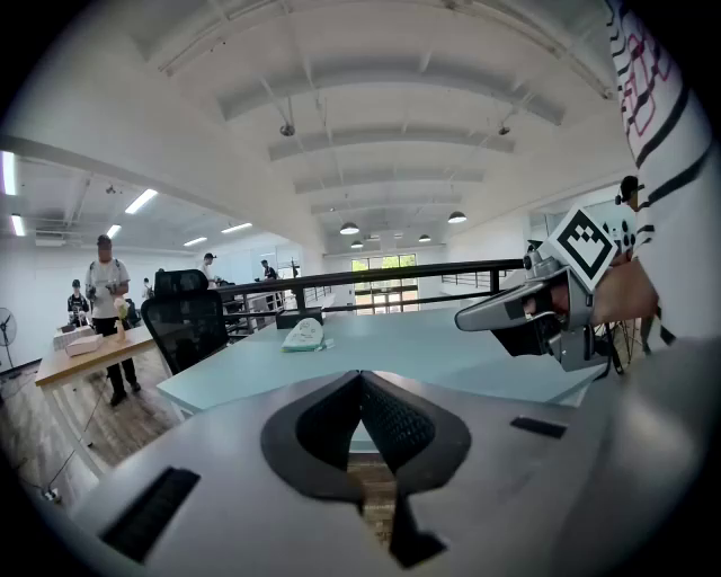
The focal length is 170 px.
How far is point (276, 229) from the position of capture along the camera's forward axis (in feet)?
11.73

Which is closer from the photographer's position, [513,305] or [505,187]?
[513,305]

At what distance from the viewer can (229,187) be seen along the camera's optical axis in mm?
2036

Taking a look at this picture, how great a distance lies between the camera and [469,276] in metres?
5.36

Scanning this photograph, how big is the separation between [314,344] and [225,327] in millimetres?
834

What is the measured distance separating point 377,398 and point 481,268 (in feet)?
4.22

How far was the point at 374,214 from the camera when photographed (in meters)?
5.79

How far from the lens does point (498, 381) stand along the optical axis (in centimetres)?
27.6

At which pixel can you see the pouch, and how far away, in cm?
[302, 335], 60.9 cm

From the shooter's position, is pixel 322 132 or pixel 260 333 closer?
pixel 260 333

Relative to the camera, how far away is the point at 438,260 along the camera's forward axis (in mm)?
6465

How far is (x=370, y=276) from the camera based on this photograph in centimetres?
107.1

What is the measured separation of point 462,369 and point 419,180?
199.14 inches

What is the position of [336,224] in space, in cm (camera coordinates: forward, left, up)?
(621.0, 90.5, 241.6)

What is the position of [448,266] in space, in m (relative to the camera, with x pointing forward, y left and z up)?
(1.048, -0.587, 0.144)

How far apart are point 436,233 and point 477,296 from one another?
6.21 meters

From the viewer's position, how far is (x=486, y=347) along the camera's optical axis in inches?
16.70

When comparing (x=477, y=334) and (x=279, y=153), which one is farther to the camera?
(x=279, y=153)
